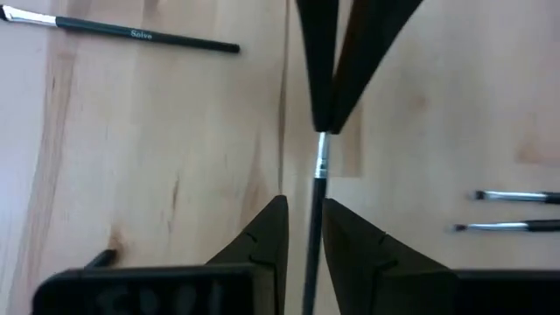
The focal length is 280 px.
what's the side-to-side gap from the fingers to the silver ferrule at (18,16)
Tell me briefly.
Taken left-right from the claw, the silver ferrule at (18,16) is located 163 millimeters left.
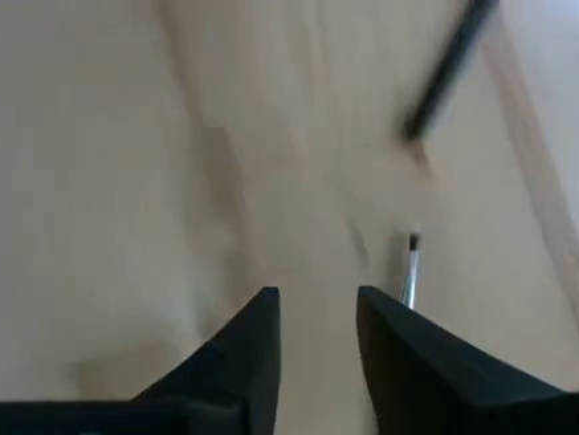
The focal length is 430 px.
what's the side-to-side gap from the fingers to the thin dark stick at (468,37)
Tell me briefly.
Taken left-right from the claw, the thin dark stick at (468,37) is located 55 millimeters right.
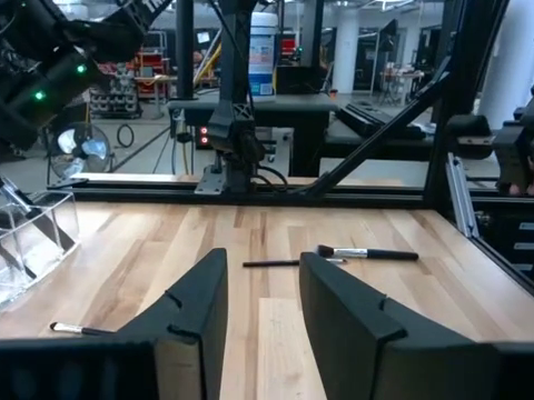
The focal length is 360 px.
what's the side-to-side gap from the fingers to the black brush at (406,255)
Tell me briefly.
Taken left-right from the claw, the black brush at (406,255) is located 223 millimeters right.
